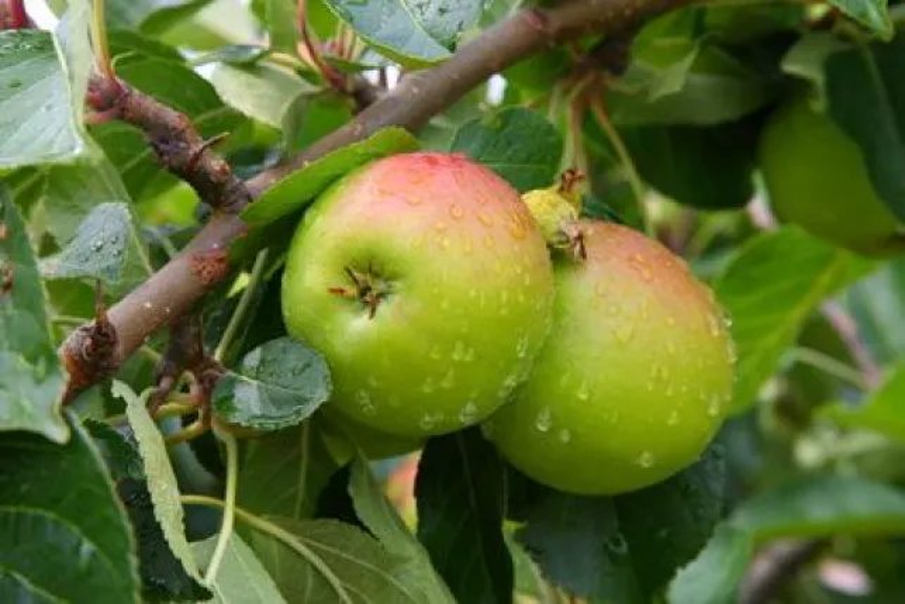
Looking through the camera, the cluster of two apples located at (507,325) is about 55.2 centimeters away.
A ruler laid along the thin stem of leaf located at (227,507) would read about 3.9 centimeters.
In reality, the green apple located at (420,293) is 6.9 centimeters wide.
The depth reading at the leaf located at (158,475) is 53.8 centimeters.
